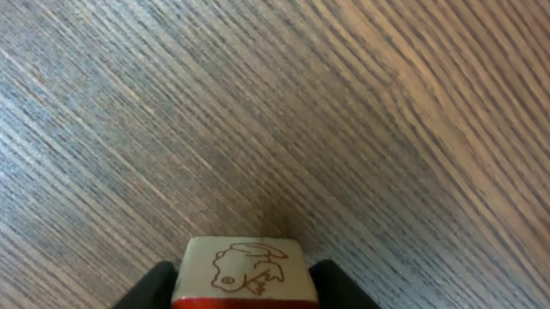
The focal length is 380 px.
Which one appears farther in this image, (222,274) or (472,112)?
(472,112)

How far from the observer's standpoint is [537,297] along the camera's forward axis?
0.381 ft

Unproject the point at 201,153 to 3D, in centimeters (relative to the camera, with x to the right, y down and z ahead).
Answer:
(-2.0, 0.0, 10.0)

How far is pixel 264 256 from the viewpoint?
93 mm

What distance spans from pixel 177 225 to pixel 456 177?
0.252 feet

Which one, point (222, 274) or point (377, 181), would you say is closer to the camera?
point (222, 274)

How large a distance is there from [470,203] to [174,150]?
0.082m

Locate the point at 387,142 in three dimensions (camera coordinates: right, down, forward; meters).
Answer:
(0.030, -0.003, 0.104)

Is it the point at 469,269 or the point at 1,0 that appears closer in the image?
the point at 1,0

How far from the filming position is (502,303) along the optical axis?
11.6cm

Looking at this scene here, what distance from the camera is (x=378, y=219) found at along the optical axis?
0.354 ft

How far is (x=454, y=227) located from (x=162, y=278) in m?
0.080

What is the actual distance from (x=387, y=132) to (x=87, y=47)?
0.081 meters

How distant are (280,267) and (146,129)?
1.90 inches

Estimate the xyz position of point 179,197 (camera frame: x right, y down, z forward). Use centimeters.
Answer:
(-2.6, 1.2, 10.2)

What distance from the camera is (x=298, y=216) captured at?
106mm

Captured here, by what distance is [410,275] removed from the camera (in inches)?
4.40

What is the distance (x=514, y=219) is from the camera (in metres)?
0.111

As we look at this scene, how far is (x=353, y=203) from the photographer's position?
106mm

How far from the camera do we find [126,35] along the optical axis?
0.093 meters
